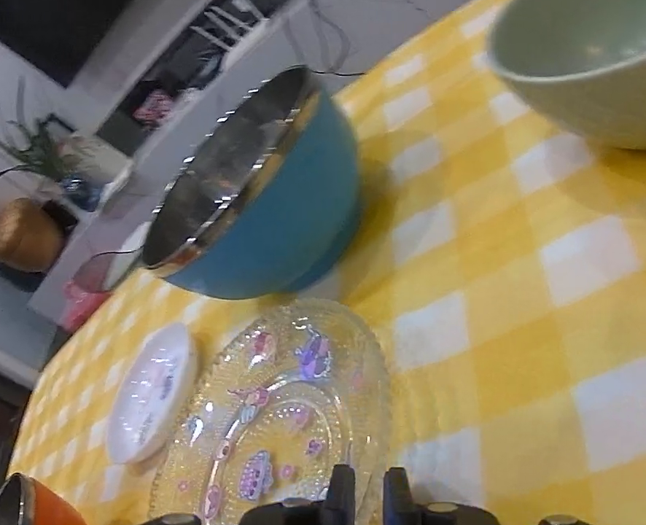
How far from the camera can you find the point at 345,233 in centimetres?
26.4

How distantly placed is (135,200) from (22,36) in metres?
0.761

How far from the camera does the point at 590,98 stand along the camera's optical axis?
13.6cm

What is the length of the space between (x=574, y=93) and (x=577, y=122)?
0.019 meters

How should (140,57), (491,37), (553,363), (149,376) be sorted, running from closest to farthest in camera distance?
(553,363), (491,37), (149,376), (140,57)

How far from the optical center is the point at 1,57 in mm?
1700

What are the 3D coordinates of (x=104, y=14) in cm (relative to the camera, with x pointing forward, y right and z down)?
(157.1, -72.1, -83.5)

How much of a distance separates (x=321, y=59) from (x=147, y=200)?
80.4 cm

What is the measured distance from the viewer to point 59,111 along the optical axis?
190.7 cm

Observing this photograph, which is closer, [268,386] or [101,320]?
[268,386]

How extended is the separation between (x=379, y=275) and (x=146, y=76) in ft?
6.123

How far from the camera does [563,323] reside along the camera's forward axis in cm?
15.3

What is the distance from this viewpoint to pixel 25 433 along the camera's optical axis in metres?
0.608

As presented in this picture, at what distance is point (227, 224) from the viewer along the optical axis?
0.217 m

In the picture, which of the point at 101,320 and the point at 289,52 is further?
the point at 289,52

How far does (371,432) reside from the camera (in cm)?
16.3

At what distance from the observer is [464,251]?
0.673ft

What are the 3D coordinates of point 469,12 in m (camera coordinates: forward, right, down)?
(0.338, 0.094, -0.174)

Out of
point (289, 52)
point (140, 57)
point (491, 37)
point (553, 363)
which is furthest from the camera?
point (140, 57)

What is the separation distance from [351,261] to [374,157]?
0.077 m

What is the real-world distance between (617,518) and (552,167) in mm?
134

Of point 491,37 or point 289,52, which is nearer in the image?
point 491,37

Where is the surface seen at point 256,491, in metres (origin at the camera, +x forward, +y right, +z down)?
(0.173, -0.024, 0.077)
